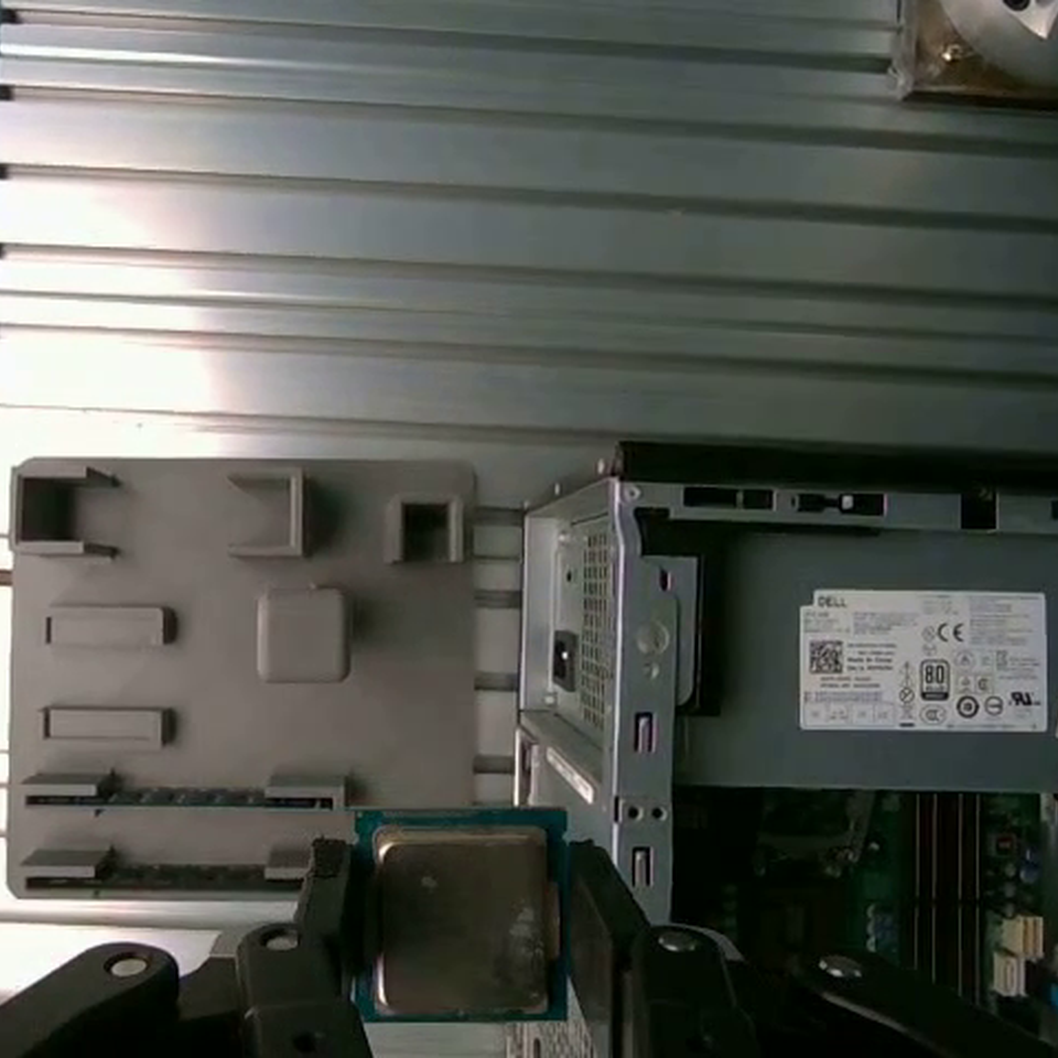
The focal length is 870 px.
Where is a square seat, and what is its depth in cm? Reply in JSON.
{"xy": [300, 635], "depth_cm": 27.3}
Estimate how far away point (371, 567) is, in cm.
41.4
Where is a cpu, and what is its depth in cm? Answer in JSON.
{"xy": [459, 918], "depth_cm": 14.9}
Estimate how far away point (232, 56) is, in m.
0.431
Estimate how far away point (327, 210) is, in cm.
42.9
